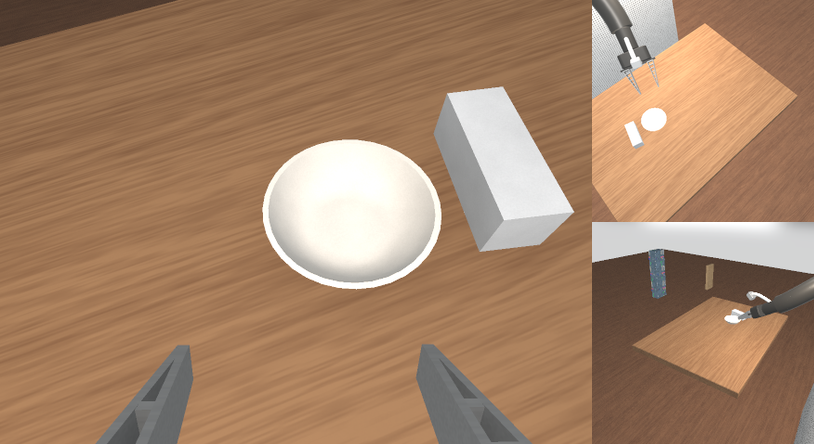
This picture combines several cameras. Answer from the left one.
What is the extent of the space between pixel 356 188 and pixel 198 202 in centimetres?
9.7

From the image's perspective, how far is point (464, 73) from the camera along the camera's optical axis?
0.28 meters

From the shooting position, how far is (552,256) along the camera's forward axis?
199 mm

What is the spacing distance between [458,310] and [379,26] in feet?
0.79

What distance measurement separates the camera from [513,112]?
209mm

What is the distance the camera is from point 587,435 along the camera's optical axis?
0.16m

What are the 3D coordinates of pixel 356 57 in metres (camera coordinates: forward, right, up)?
(0.294, 0.047, 0.127)

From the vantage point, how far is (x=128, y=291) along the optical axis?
206 millimetres

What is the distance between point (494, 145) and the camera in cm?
19.8

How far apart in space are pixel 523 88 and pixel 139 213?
0.27 metres

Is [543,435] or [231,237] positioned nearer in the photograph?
[543,435]

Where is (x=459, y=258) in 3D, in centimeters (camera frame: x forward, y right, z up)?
(20.2, 8.8, -2.0)

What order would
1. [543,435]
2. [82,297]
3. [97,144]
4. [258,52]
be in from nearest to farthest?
[543,435] < [82,297] < [97,144] < [258,52]

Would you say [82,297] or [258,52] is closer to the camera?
[82,297]

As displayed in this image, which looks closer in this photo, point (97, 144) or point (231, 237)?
point (231, 237)

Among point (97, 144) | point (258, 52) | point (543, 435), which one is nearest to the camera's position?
point (543, 435)

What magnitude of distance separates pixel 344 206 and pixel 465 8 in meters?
0.23

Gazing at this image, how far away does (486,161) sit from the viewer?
0.19 metres

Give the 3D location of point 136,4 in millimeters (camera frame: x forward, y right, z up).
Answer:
(1668, -700, 960)

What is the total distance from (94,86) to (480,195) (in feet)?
0.95

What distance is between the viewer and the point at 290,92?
279 mm

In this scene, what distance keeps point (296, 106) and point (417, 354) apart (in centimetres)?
18.1

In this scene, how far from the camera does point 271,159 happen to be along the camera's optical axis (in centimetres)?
24.7
